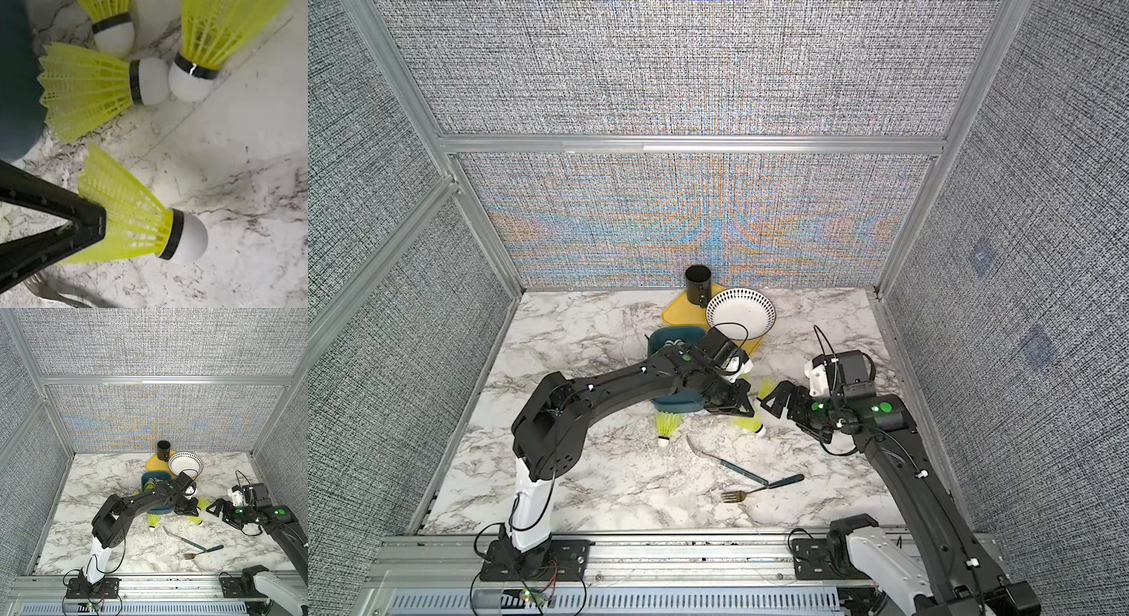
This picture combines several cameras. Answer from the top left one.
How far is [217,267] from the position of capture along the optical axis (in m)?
0.26

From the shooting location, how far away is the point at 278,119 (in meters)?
0.24

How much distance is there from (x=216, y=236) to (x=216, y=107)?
0.247 feet

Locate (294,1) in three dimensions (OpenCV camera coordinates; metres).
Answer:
(0.071, -0.073, 0.242)

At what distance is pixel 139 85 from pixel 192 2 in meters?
0.05

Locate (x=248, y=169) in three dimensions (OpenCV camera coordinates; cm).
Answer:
(5.4, 1.1, 25.0)

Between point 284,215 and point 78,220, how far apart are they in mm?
126

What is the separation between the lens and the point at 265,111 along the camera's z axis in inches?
9.74

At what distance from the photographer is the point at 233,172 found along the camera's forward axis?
255 mm

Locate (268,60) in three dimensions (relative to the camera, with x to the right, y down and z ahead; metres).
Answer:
(0.061, -0.047, 0.248)

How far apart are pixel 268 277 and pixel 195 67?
123 mm

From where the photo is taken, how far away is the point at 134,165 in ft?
0.94

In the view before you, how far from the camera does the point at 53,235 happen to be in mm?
171

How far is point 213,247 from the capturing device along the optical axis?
258 mm

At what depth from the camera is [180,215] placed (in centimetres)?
22.1

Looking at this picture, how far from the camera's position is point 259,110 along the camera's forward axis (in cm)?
24.8

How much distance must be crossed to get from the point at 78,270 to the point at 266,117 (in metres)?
0.17

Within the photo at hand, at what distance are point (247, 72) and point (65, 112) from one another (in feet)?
0.37
